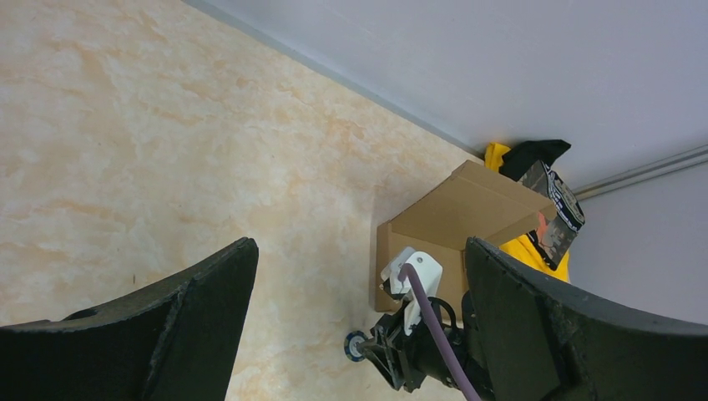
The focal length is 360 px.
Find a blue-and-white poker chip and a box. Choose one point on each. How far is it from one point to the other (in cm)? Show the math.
Blue-and-white poker chip: at (355, 338), depth ≈ 48.8 cm
Box: at (480, 205), depth ≈ 53.0 cm
Difference across the image ≈ 25.7 cm
Depth difference = 53.0 - 48.8 = 4.2 cm
Distance = sqrt(difference across the image^2 + depth difference^2) = sqrt(25.7^2 + 4.2^2) = 26.0 cm
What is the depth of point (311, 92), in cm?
58.9
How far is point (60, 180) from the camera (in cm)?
35.9
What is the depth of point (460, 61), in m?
0.626
